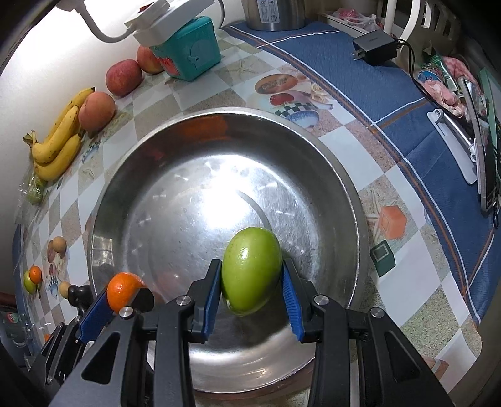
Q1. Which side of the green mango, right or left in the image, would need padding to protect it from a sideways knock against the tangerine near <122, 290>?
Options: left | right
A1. left

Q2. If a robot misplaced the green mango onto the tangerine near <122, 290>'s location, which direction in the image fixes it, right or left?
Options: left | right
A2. right

